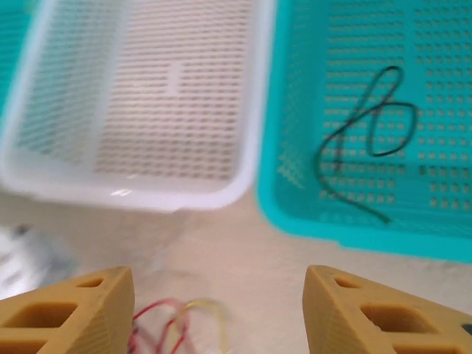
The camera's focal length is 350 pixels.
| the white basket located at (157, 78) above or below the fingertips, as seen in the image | above |
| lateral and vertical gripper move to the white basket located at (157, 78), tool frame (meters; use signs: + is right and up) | (-0.081, -0.040) |
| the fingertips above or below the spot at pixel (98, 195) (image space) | below |
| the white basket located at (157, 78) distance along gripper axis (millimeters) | 374 |
